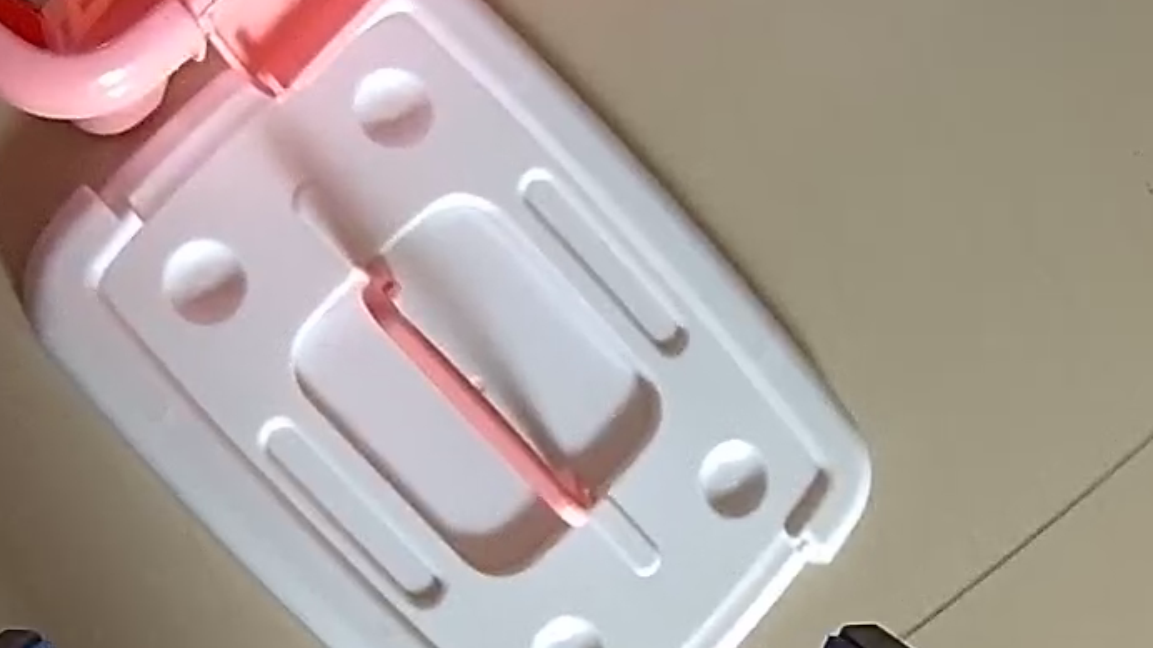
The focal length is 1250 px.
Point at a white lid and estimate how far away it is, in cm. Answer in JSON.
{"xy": [405, 327], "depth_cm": 38.3}
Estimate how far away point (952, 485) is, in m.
0.48
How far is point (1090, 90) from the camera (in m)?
0.50
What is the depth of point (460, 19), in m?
0.42
